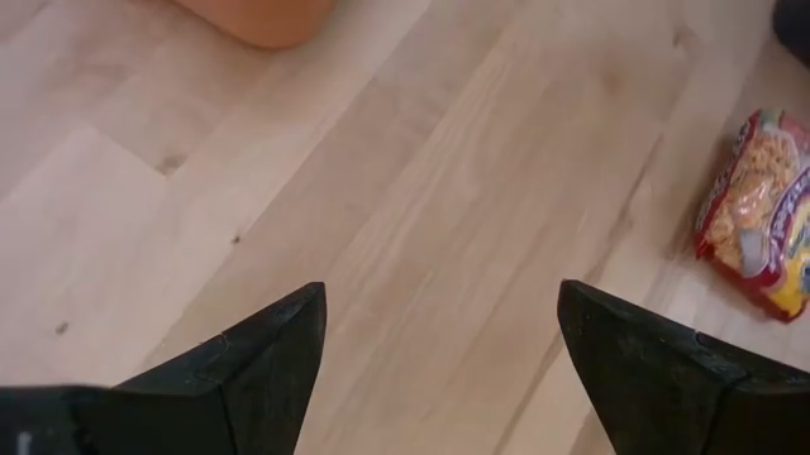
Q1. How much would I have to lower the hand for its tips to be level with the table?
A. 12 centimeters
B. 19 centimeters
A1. A.

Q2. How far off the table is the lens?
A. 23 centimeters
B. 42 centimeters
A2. A.

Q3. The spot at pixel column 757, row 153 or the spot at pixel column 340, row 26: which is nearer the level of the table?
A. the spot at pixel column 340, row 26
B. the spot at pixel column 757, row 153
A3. A.

